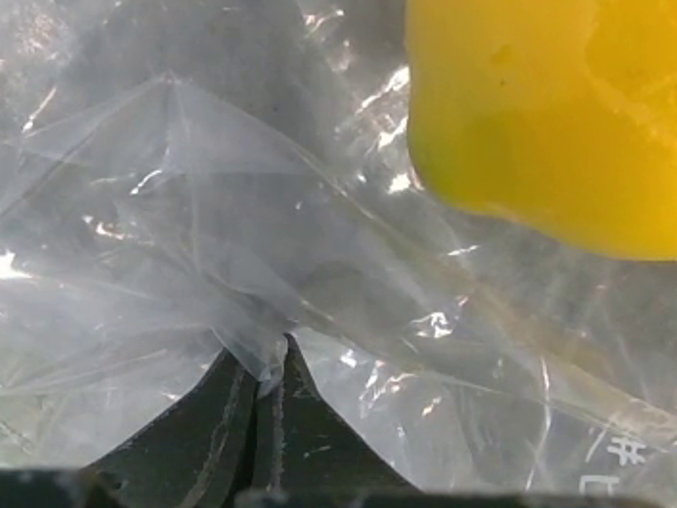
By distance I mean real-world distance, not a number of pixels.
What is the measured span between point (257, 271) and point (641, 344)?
0.088m

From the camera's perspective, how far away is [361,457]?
85 mm

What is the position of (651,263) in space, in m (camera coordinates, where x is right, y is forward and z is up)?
(0.065, 0.160, -0.002)

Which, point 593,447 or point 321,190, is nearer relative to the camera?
point 321,190

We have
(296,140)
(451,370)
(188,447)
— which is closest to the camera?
(188,447)

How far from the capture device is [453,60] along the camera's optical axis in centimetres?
9.5

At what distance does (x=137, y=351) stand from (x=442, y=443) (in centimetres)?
7.3

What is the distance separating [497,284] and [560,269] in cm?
1.4

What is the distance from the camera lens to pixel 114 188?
5.45 inches

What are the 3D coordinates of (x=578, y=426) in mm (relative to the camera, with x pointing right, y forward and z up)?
(56, 178, -40)

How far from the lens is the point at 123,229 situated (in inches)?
5.60

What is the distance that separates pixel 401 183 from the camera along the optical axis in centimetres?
14.3

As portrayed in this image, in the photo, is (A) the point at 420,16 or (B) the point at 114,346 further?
(B) the point at 114,346

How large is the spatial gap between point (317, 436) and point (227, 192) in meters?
0.062

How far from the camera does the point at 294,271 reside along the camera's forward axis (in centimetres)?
14.9

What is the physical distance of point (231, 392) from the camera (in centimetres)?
10.6

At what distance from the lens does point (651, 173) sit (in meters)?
0.087
